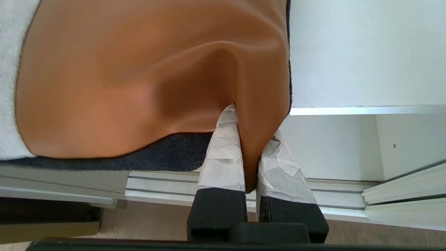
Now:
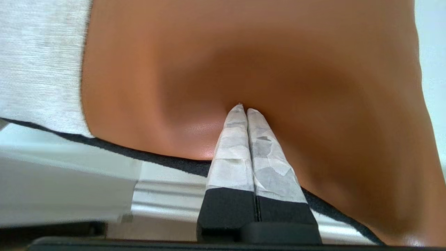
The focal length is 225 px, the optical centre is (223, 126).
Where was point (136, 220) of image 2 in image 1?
[130, 205]
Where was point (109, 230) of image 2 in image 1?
[105, 216]
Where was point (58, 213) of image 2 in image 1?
[58, 190]
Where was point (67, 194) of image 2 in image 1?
[67, 173]
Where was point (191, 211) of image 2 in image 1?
[180, 196]
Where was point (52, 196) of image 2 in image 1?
[54, 173]
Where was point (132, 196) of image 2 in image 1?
[126, 183]
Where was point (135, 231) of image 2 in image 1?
[129, 218]
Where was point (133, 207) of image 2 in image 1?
[127, 193]
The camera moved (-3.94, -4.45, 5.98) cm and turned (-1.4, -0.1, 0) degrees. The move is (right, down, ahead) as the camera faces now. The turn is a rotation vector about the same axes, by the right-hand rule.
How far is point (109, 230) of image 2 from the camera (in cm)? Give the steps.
Match in image 1: (105, 216)
Lens distortion: small
With the camera's turn undone = (105, 216) rotated by (1.4, 0.1, 0) degrees = (107, 210)
Parallax in y = 210 - 230 = -20 px
Pixels from centre = 210 - 126 = 84 px
Depth = (focal length * move down - pixels from centre * move ahead) / parallax = (225 * (-4.45) - 84 * 5.98) / (-20) = (-1001.25 - 502.32) / (-20) = -1503.57 / (-20) = 75.2 cm
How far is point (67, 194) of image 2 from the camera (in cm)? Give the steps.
Match in image 1: (67, 173)
Lens distortion: small
With the camera's turn undone = (67, 173) rotated by (1.4, 0.1, 0) degrees = (68, 167)
Parallax in y = 167 - 194 = -27 px
Pixels from centre = 167 - 126 = 41 px
Depth = (focal length * move down - pixels from centre * move ahead) / parallax = (225 * (-4.45) - 41 * 5.98) / (-27) = (-1001.25 - 245.18) / (-27) = -1246.43 / (-27) = 46.2 cm
